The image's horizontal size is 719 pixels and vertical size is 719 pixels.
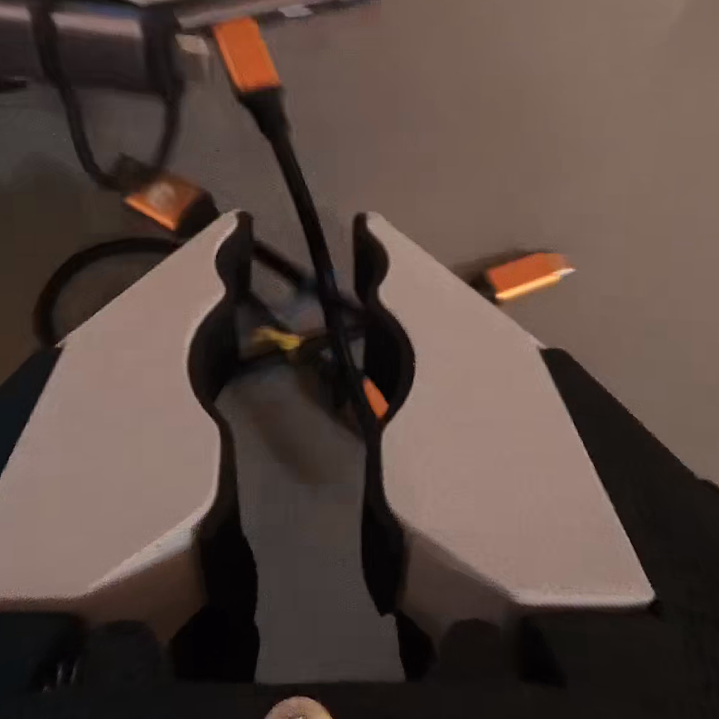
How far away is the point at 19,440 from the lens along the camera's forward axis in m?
0.08

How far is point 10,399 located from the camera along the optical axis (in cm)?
8.4

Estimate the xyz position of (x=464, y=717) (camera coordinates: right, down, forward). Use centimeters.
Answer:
(0.7, 2.7, 5.6)

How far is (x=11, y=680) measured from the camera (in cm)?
5.9

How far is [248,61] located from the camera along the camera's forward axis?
152 mm

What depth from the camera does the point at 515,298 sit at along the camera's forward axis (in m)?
0.21

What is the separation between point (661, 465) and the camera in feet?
0.27

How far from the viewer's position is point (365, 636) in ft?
0.57

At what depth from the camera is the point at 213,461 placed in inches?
3.10

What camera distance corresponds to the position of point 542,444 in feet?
0.28
